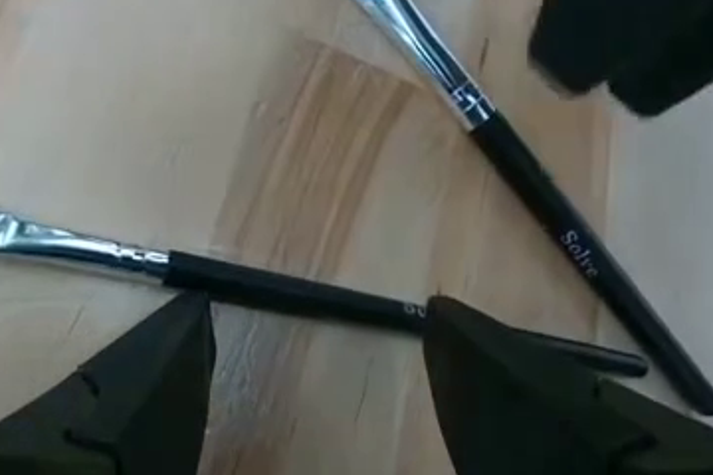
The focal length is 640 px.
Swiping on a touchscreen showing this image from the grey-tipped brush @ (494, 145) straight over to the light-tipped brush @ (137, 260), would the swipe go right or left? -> left
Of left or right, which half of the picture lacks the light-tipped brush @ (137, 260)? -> right
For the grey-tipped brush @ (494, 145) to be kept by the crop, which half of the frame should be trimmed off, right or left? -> left
